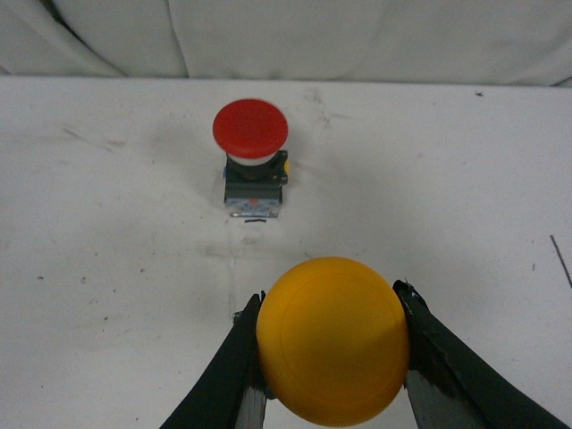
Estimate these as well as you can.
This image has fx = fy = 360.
1. What distance is the spot at pixel (197, 273) from the camera at? A rough figure will do. Answer in a sentence.
Along the camera's viewing axis, the spot at pixel (197, 273) is 221 millimetres out.
2. I want to know how far the spot at pixel (234, 394) is from the camera. A rough figure will do. Answer in a sentence.
In camera coordinates, the spot at pixel (234, 394) has a depth of 65 millimetres.
3. Estimate depth: the yellow button at (331, 335). A rough figure will do. Answer in a sentence.
The picture puts the yellow button at (331, 335) at a depth of 80 millimetres.
4. depth of the spot at pixel (169, 72)
A rough figure will do. Answer in a sentence.
The distance from the camera to the spot at pixel (169, 72) comes out to 285 millimetres.
5. the spot at pixel (245, 317) vs the spot at pixel (556, 321), which is further away
Answer in a sentence.
Comparing how far the spot at pixel (245, 317) and the spot at pixel (556, 321) are from the camera, the farther is the spot at pixel (556, 321).
6. Is the spot at pixel (252, 336) further back in the scene than the spot at pixel (24, 300)? Answer yes or no.
no
